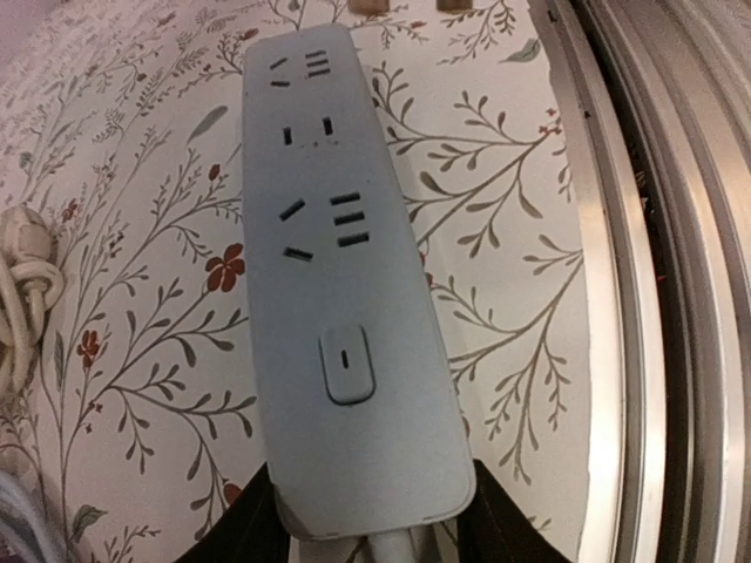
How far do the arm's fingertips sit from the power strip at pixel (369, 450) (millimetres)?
The power strip at pixel (369, 450) is 23 millimetres away.
